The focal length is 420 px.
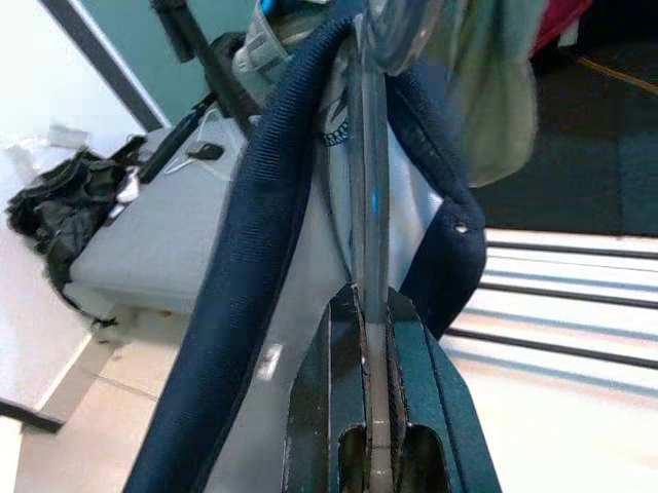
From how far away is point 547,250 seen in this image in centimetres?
95.5

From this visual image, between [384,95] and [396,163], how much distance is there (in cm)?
3.4

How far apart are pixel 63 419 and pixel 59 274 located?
0.515 m

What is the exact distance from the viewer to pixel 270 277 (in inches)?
4.36

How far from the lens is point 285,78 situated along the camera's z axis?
107mm

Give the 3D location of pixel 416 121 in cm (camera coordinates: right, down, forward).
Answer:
(2.5, -3.4, 11.7)

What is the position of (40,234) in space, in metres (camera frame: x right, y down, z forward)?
(-0.720, -0.021, 1.041)

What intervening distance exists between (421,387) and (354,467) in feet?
0.057

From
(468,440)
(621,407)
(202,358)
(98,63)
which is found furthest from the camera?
(98,63)

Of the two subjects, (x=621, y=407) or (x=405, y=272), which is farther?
(x=621, y=407)

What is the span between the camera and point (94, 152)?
1168 millimetres

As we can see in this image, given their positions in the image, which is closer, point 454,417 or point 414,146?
point 454,417

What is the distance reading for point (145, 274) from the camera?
88.3 cm

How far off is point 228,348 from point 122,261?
932mm

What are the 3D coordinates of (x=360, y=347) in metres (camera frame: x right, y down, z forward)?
(0.006, 0.020, 0.081)

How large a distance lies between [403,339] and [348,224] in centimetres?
4.0

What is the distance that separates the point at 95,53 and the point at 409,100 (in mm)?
1315

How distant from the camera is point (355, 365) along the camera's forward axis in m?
0.077

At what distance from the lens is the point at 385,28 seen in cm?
7.5

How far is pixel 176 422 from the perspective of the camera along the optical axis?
10.8 cm

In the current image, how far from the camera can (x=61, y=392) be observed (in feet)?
3.995

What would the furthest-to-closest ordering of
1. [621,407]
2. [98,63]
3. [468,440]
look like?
[98,63], [621,407], [468,440]

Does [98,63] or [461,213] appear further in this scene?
[98,63]
